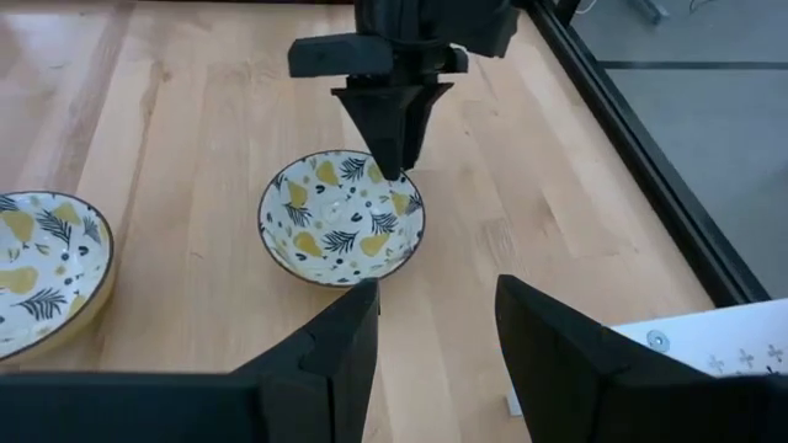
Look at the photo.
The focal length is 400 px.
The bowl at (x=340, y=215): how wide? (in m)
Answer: Around 0.121 m
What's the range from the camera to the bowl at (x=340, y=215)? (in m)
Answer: Around 0.329 m
